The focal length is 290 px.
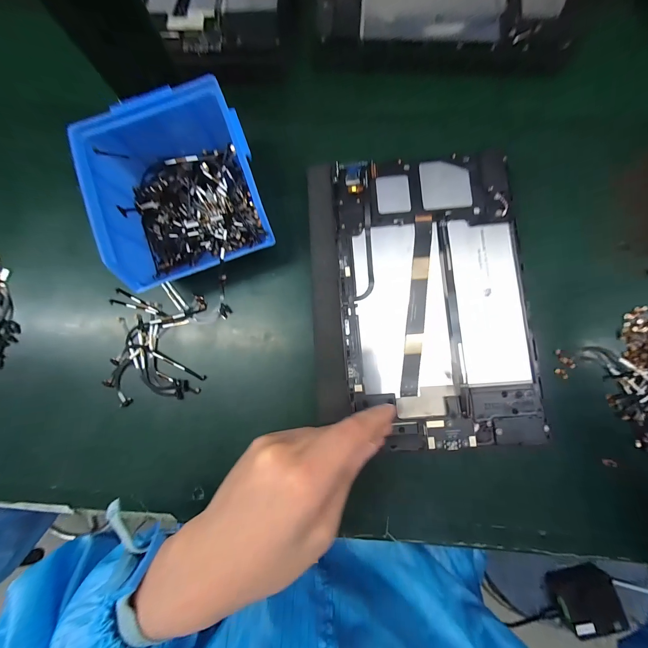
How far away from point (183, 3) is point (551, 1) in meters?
0.35

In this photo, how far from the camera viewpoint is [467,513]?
1.094 ft

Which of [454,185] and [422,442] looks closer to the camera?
[422,442]

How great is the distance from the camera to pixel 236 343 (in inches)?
10.42

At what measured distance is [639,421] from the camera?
0.795ft

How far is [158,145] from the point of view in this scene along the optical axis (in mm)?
253

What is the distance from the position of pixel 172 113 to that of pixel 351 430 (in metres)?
0.28

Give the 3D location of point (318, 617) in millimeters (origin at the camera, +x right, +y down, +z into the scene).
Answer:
(-3, 191, 190)

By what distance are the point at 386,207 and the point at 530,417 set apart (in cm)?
20.1

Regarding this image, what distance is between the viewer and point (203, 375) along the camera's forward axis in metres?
0.26

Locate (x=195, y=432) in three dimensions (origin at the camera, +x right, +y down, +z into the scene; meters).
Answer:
(-0.114, 0.096, 0.258)

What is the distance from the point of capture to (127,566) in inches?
6.76

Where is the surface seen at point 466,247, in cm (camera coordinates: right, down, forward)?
(11.8, -6.4, 24.2)

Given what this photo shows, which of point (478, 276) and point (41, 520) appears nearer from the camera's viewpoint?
point (478, 276)

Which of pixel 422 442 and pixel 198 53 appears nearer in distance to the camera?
pixel 422 442

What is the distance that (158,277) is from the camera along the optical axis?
0.25 m

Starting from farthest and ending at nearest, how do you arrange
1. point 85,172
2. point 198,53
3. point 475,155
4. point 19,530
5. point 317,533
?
point 19,530 → point 198,53 → point 475,155 → point 85,172 → point 317,533

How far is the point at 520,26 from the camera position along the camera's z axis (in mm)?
266

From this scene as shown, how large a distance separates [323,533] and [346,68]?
0.36m

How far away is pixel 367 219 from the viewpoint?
0.803 feet

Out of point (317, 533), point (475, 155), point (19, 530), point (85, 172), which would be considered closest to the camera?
point (317, 533)

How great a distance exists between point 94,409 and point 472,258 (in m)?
0.37

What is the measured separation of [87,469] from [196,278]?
0.20m
